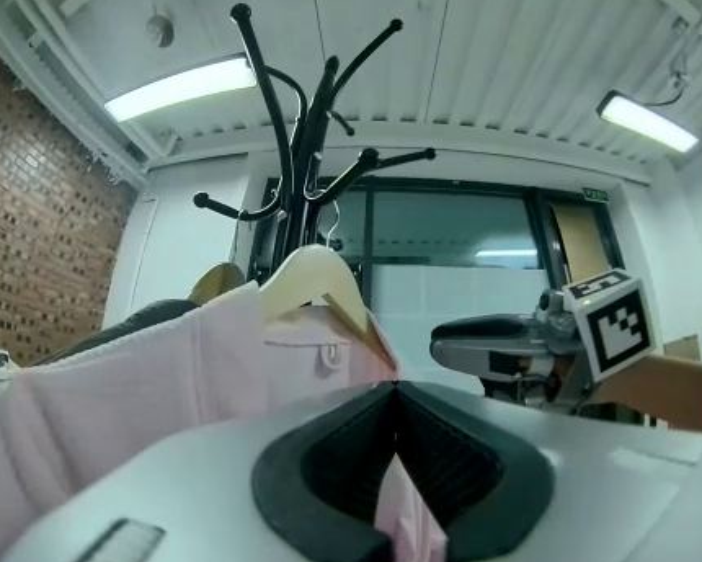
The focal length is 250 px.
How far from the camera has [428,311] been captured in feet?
5.896

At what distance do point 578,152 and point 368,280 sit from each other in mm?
2314

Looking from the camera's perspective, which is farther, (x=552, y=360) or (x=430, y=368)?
(x=430, y=368)

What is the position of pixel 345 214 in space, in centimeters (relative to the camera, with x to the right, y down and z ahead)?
(-5.9, -58.2, 213.4)

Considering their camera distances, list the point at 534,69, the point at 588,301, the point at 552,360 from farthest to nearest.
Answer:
the point at 534,69 > the point at 552,360 > the point at 588,301

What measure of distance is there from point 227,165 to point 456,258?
2152 millimetres

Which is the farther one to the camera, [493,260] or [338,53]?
[493,260]

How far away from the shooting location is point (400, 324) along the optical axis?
1806 millimetres

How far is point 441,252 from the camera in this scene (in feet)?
6.355

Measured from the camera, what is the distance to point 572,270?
1.632 meters

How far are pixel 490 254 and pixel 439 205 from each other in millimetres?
641

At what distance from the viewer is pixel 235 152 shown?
1957 millimetres

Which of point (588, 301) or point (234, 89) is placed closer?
point (588, 301)

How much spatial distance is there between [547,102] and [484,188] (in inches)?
37.15

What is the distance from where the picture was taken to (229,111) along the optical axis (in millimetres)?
1737

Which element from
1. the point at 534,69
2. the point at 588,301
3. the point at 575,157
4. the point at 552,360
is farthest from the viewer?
the point at 575,157

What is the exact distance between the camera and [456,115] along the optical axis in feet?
5.211

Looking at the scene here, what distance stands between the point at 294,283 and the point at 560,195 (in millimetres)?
2793

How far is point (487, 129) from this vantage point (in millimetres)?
1655

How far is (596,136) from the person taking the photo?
1.338 meters

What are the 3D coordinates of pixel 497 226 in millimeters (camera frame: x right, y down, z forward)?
(1310, -495, 1932)

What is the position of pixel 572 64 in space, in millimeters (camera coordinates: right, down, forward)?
(1422, -1481, 879)

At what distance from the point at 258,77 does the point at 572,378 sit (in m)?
0.429
